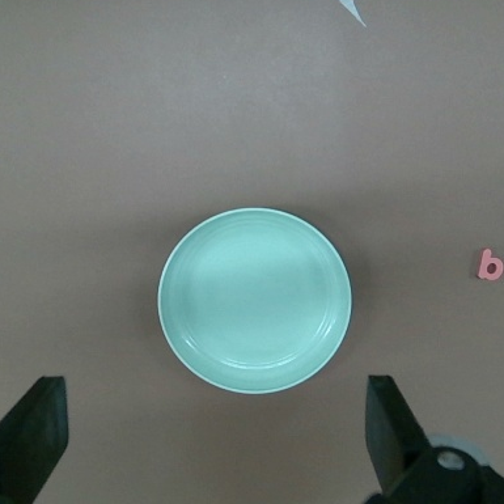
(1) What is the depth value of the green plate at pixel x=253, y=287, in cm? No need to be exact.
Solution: 54 centimetres
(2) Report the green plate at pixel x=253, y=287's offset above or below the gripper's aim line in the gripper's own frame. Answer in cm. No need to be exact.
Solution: down: 7 centimetres
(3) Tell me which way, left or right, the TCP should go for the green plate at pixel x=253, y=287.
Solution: right
